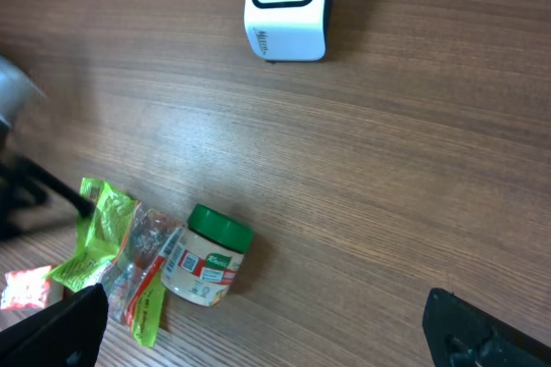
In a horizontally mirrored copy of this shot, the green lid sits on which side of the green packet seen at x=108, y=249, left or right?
left
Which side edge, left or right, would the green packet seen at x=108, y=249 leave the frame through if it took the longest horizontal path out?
right
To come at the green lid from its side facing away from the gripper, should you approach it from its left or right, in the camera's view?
left
